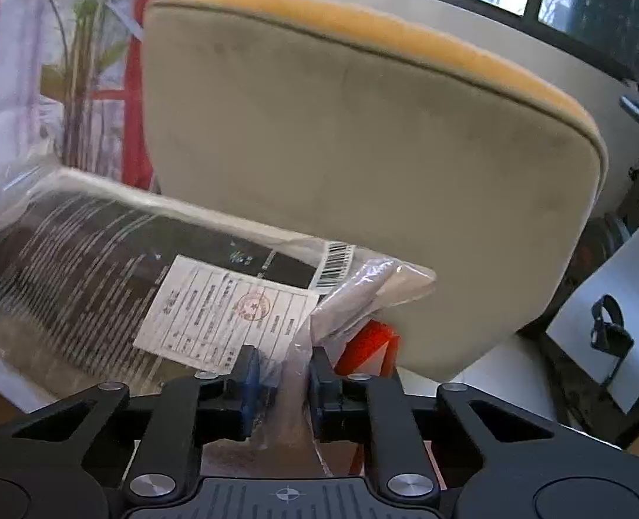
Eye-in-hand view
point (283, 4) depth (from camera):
10.6 in.
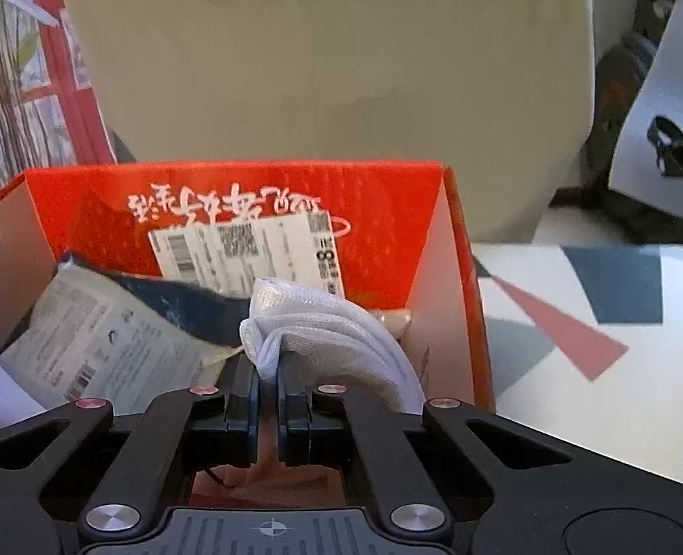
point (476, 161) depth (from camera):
16.8 in.
